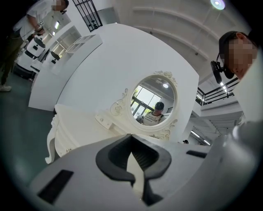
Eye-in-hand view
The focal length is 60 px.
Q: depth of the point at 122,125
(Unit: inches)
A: Around 22.5 inches.
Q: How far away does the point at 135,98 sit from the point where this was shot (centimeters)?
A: Approximately 65.8 centimeters.
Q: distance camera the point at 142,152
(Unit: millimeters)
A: Maybe 75 millimeters.
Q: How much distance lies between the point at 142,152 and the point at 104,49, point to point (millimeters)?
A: It comes to 1544 millimeters.
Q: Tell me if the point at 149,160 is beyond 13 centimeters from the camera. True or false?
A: false
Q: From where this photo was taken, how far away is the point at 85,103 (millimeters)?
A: The point at 85,103 sits about 702 millimeters away.
